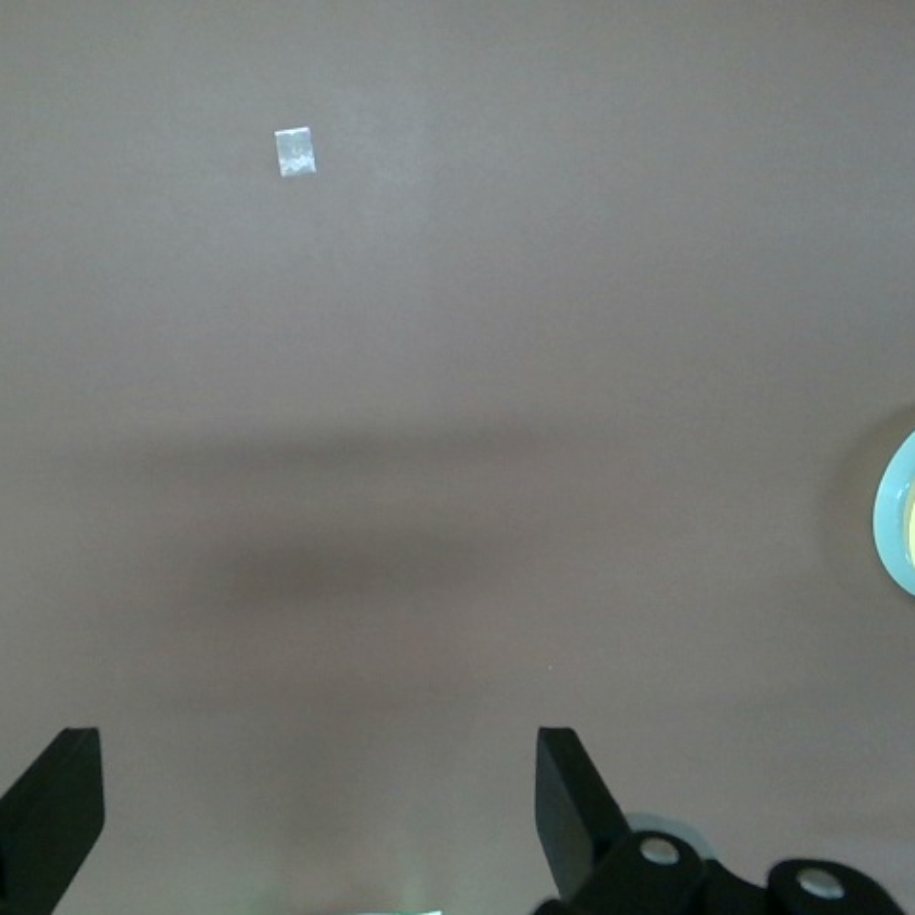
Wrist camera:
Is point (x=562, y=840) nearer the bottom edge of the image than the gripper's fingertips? Yes.
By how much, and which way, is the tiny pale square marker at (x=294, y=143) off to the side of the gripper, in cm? The lateral shift required before the jaws line up with the tiny pale square marker at (x=294, y=143) is 3.9 cm to the left.
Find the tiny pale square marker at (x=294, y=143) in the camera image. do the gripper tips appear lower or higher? In the camera image, the gripper tips appear lower than the tiny pale square marker at (x=294, y=143).
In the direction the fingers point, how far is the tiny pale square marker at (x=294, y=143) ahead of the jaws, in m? Moving straight along its axis, the tool tip reaches the level of the tiny pale square marker at (x=294, y=143) after 0.361 m.
